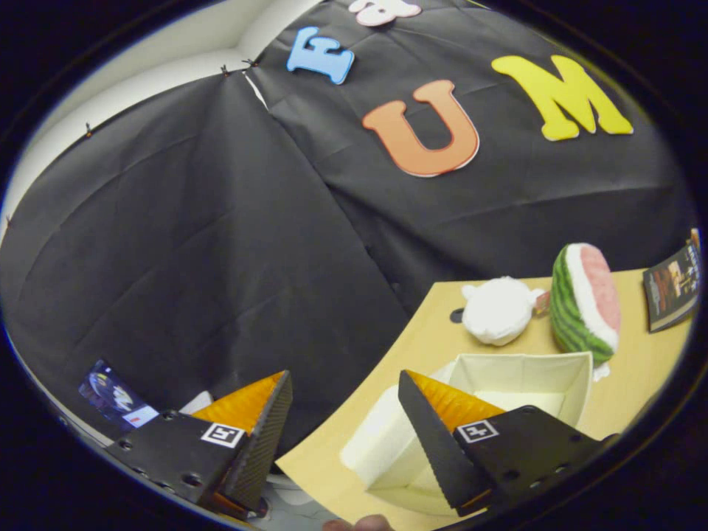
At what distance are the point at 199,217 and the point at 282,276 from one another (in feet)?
1.203

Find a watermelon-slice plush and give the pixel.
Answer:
[583,303]

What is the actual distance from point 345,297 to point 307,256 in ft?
0.741

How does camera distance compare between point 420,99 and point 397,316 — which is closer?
point 420,99

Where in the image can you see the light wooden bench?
[639, 383]

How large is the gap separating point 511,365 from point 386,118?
785 millimetres

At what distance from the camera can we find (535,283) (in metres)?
0.495

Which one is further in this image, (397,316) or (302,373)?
(397,316)

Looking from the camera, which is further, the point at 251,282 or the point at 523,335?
the point at 251,282

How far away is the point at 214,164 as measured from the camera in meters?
0.649

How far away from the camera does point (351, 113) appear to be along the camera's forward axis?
0.653 metres

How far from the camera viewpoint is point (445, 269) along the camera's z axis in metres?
0.818

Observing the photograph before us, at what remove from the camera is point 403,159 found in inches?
26.28

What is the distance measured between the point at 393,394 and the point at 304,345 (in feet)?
1.427

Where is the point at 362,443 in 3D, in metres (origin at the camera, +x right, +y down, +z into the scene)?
(0.019, 0.400, 0.335)

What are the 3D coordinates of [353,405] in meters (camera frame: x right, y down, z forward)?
(0.000, 0.380, 0.469)

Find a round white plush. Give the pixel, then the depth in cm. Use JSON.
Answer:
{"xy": [497, 310], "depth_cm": 39.4}

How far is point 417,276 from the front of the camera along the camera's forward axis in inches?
35.48

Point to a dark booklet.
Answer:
[672,287]

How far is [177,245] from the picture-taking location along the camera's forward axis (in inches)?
23.29

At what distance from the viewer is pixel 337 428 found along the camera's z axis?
41.0cm

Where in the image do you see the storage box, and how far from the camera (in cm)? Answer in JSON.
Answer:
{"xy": [521, 391], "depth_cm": 26.2}
